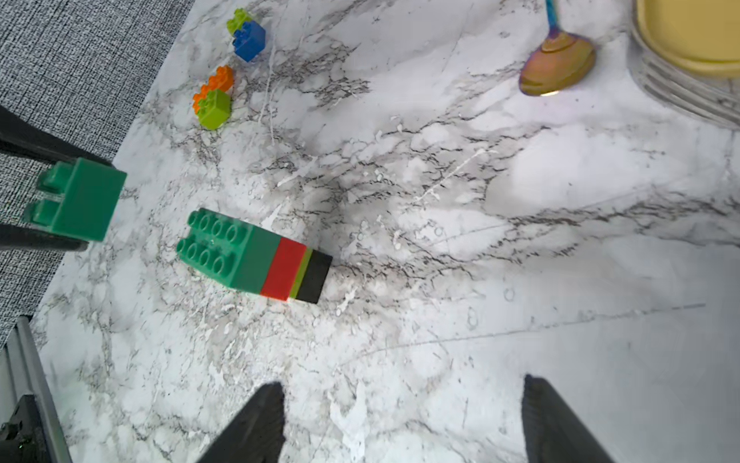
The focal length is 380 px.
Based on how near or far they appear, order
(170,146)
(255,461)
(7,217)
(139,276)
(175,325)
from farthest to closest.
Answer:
(7,217), (170,146), (139,276), (175,325), (255,461)

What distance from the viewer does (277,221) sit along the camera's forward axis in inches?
13.05

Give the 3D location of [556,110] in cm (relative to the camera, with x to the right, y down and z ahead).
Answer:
(10.3, -6.3, 20.0)

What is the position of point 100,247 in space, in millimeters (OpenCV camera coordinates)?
(-377, 17, 577)

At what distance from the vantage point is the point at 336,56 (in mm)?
354

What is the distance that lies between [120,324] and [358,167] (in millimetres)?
338

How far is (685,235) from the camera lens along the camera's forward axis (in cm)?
14.9

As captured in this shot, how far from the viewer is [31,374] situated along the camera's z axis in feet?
1.885

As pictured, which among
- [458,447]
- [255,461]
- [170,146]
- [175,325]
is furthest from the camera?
[170,146]

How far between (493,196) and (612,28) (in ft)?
0.353

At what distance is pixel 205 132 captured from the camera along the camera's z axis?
485 millimetres

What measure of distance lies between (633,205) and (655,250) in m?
0.021

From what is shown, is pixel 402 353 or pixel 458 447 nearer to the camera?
pixel 458 447

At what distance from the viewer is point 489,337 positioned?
19.1 cm

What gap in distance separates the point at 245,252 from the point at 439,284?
106 mm

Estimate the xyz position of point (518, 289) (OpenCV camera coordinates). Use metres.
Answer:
(0.074, 0.026, 0.188)

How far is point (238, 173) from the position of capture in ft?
1.311

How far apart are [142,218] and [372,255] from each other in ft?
1.302

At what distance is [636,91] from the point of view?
0.175 meters

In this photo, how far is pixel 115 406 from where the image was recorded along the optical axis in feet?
1.319

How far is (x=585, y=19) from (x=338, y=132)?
193 millimetres

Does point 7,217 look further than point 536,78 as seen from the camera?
Yes
